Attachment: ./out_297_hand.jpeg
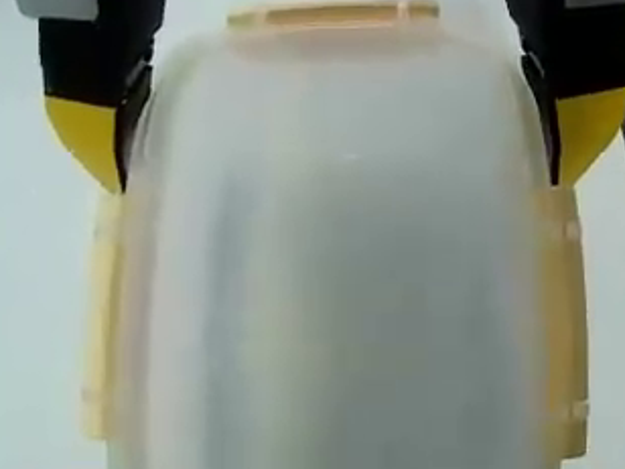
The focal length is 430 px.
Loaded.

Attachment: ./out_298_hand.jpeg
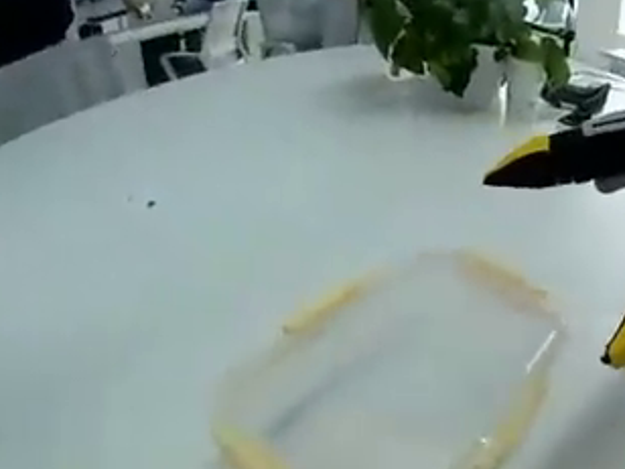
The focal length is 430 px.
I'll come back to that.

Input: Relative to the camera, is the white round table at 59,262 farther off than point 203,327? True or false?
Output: true
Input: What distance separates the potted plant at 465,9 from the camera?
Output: 620 mm
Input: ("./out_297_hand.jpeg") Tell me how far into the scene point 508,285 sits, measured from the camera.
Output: 119 mm
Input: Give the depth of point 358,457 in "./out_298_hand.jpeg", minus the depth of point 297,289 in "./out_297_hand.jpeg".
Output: 83 mm
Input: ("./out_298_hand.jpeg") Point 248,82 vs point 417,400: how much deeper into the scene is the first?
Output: 682 mm
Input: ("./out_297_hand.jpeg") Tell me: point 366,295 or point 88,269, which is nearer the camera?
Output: point 366,295
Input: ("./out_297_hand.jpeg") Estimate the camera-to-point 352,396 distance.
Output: 119 mm
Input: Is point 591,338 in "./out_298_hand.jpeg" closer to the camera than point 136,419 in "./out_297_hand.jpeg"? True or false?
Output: false
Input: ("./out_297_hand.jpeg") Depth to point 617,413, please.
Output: 129 mm
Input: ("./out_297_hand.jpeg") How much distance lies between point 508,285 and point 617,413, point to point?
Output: 84 mm
